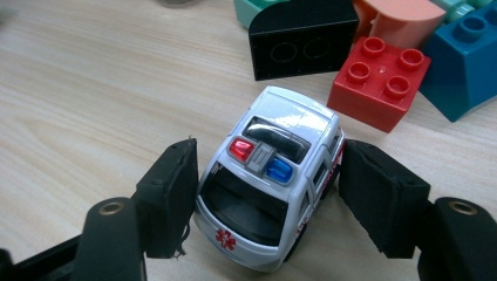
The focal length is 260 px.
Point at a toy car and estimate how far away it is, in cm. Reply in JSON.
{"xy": [271, 172], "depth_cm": 8.8}
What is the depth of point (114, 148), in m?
0.13
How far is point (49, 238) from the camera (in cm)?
11.6
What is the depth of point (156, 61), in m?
0.15
